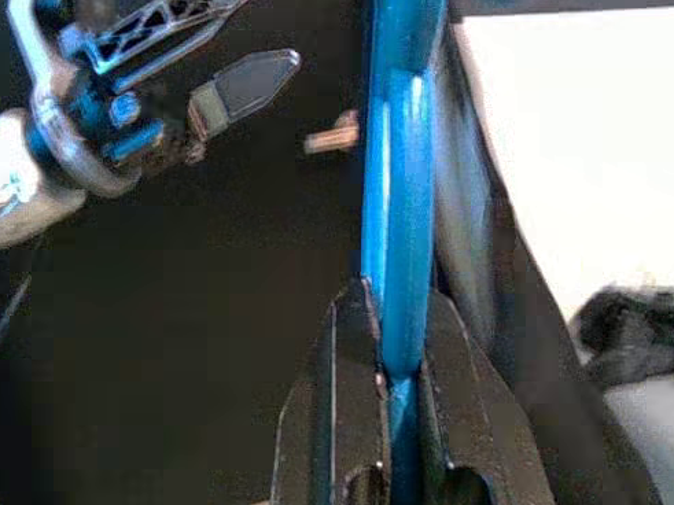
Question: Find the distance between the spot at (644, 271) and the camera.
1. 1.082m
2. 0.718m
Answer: 1

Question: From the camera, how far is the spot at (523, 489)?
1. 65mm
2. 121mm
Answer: 1

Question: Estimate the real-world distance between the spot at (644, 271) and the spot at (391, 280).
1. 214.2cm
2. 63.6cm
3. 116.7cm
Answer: 3

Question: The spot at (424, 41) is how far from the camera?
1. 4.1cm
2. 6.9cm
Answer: 2

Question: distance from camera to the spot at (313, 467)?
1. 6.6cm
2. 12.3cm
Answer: 1

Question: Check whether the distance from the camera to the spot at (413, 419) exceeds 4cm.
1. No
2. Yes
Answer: 2

